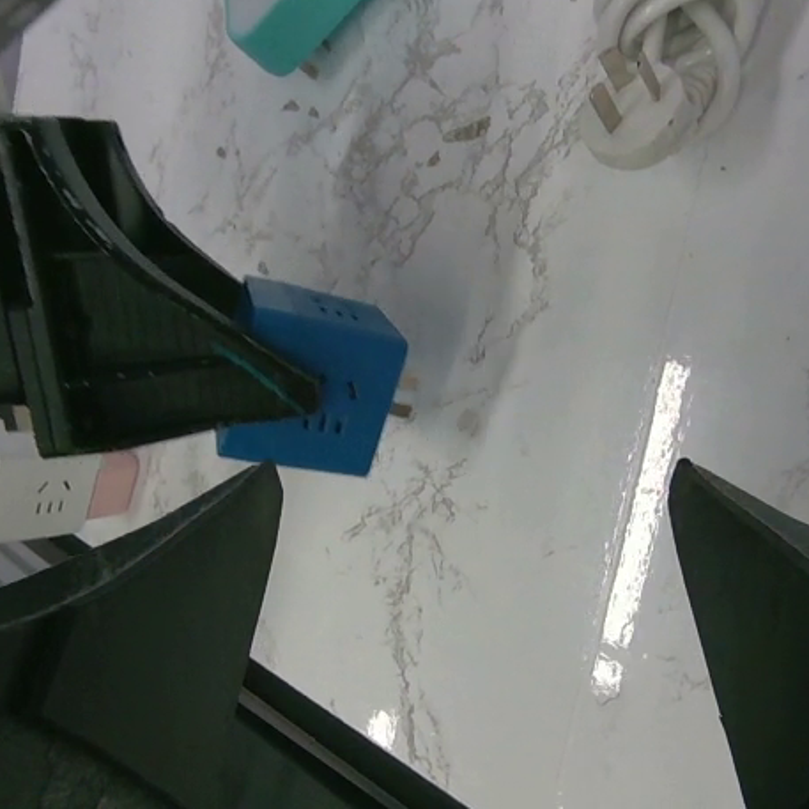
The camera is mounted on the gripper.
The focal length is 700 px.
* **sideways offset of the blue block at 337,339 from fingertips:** 2.0 in left
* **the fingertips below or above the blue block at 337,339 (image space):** Below
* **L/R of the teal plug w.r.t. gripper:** Left
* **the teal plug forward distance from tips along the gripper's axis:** 10.5 in
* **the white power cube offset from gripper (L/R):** 10.5 in left
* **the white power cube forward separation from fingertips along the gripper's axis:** 5.0 in
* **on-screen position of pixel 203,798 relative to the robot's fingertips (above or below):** Below
